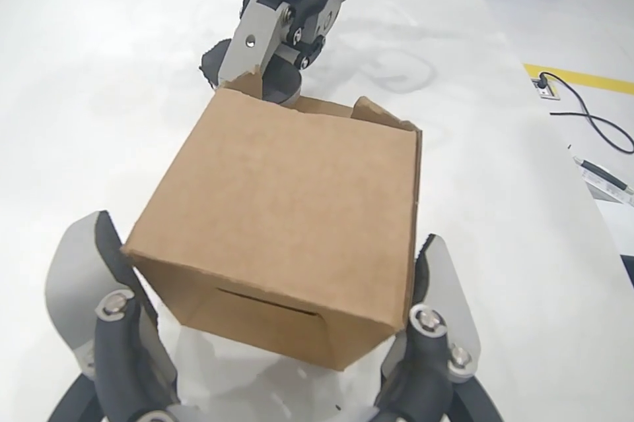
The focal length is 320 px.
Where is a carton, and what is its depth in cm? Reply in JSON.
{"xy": [294, 217], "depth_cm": 9.5}
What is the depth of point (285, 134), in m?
0.115
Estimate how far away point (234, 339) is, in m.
0.149
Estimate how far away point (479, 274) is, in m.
0.178
